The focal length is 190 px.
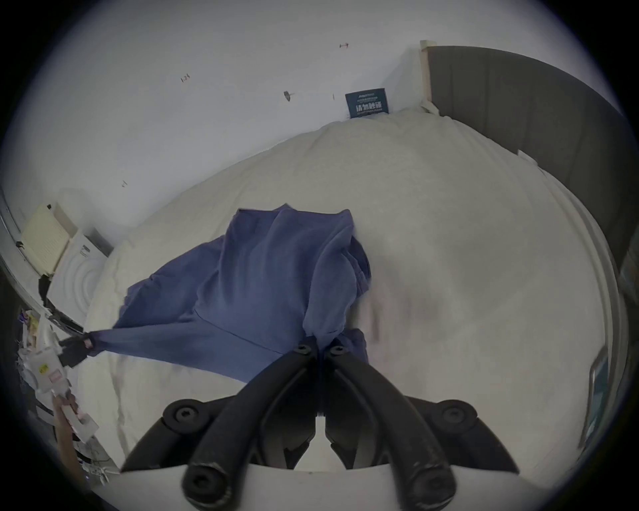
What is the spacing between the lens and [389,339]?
0.175 m

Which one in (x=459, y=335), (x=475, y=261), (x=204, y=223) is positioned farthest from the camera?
(x=204, y=223)

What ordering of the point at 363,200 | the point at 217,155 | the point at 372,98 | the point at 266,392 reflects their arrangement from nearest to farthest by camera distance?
the point at 266,392, the point at 363,200, the point at 372,98, the point at 217,155

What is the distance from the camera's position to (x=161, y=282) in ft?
0.965

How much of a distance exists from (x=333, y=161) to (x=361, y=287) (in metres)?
0.339

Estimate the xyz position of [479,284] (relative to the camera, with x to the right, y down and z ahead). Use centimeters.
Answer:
(18.7, 3.3, 16.9)

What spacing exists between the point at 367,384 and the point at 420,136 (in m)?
0.567

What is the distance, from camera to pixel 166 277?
0.996 ft

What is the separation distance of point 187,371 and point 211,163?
829 mm

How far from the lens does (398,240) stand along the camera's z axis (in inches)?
9.37

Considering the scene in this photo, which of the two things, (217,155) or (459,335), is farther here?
(217,155)

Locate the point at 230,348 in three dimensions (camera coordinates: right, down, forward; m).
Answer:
(-0.109, 0.115, 0.199)

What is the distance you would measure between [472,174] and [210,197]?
692mm

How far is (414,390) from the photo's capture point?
5.40 inches

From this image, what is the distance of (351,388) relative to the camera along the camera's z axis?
0.202 feet

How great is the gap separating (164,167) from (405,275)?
41.33 inches

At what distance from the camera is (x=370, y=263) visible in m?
0.231

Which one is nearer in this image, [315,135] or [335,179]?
[335,179]

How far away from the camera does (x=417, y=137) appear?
40.0 cm

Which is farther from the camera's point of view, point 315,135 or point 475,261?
point 315,135

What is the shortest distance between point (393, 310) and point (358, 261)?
0.072 metres

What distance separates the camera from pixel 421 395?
0.132 meters

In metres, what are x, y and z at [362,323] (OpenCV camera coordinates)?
(0.046, 0.073, 0.193)
